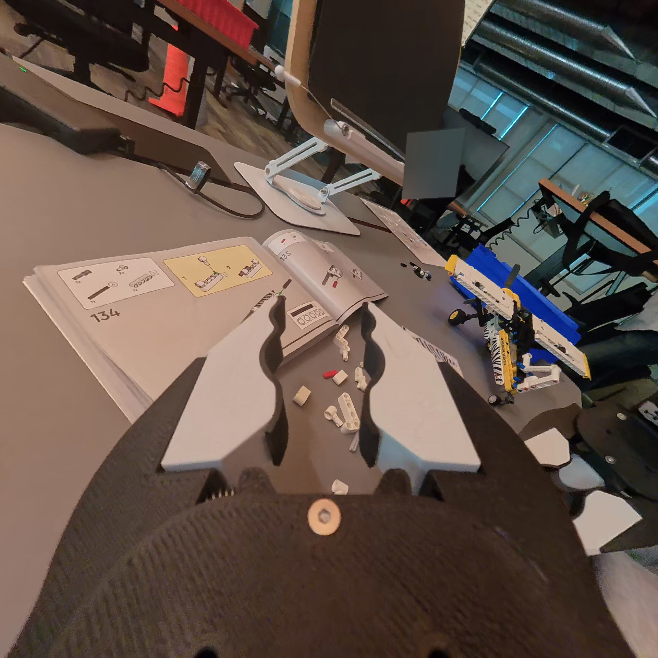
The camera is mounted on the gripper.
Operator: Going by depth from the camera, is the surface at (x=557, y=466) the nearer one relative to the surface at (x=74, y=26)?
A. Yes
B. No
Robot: A
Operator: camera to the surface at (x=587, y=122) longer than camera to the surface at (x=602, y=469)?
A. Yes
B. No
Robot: A
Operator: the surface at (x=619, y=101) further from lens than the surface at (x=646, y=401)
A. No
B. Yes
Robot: B
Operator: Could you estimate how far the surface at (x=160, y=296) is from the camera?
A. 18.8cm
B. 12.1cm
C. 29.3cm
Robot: A
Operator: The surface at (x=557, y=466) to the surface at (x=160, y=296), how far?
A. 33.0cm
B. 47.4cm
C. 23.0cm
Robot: A
